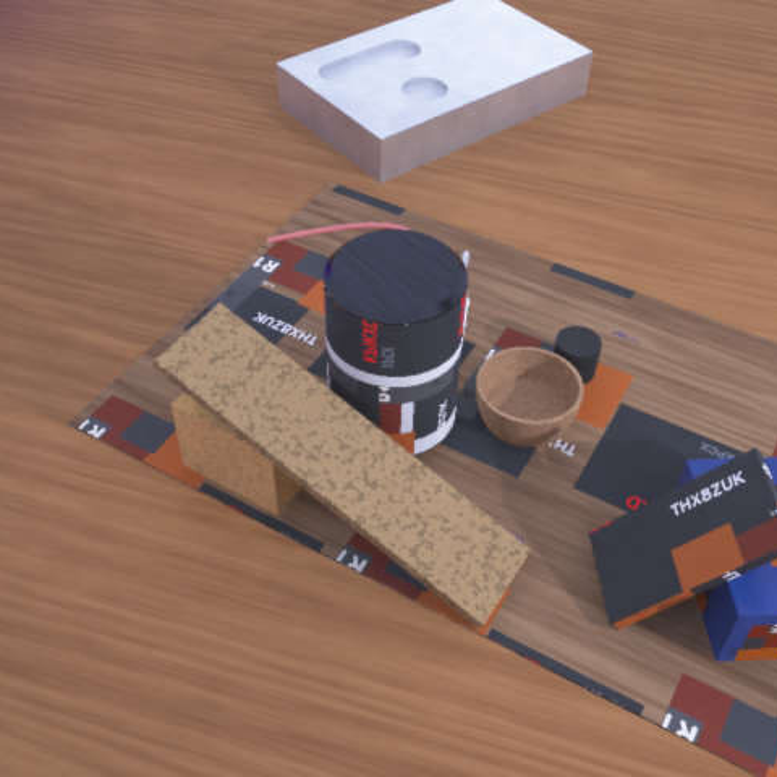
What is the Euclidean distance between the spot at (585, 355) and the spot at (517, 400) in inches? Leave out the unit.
1.9
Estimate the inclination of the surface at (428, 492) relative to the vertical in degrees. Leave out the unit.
68
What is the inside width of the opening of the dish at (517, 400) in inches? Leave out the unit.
2.2
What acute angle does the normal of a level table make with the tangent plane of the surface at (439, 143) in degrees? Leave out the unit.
0
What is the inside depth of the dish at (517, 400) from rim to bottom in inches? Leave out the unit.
0.8
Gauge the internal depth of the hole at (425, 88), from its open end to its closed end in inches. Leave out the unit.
0.2
